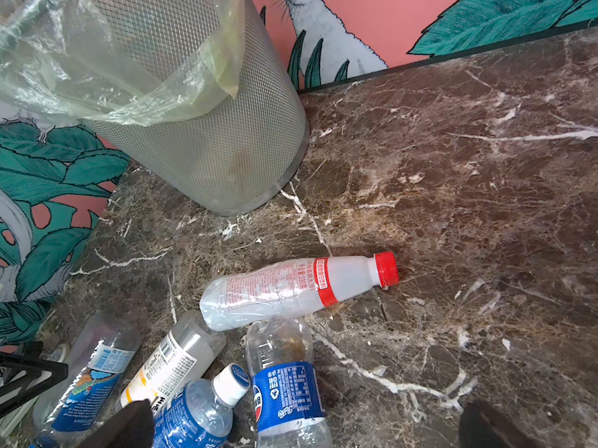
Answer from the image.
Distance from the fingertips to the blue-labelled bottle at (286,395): 6.6 in.
